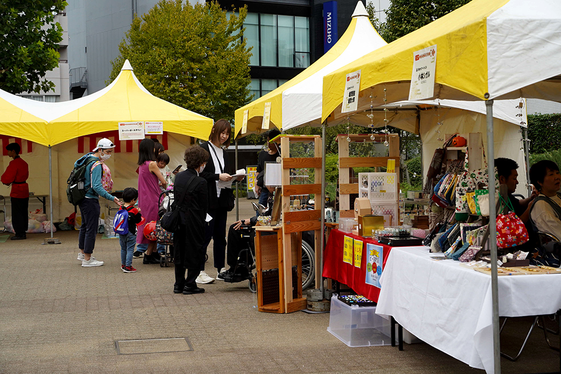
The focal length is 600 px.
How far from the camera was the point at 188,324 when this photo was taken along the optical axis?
605 centimetres

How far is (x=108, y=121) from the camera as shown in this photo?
12984 millimetres

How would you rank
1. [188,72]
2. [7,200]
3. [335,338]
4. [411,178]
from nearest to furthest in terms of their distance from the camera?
1. [335,338]
2. [7,200]
3. [411,178]
4. [188,72]

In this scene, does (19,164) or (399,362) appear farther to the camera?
(19,164)

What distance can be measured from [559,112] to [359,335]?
48.6 feet

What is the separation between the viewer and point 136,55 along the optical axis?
24.9m

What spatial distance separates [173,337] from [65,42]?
34.2m

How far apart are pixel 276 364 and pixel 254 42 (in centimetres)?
3382

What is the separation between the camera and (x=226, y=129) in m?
7.90

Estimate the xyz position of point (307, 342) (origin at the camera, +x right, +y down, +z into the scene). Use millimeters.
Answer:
(236, 1383, 5336)

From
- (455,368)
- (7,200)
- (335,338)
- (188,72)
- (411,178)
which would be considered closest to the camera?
(455,368)

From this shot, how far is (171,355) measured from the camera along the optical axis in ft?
16.6

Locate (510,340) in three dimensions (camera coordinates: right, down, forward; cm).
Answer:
(203, 136, 533)

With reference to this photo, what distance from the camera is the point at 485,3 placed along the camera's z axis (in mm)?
4148

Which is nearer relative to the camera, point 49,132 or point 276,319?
point 276,319

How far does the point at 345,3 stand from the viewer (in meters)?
37.8

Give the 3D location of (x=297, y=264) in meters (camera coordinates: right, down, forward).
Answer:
(0.18, 0.87, 6.69)

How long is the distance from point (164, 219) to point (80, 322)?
149 cm

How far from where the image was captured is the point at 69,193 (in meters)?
9.40

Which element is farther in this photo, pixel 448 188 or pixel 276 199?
pixel 276 199

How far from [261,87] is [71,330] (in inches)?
1281

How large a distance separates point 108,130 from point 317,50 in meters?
26.8

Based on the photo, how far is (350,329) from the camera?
17.5 feet
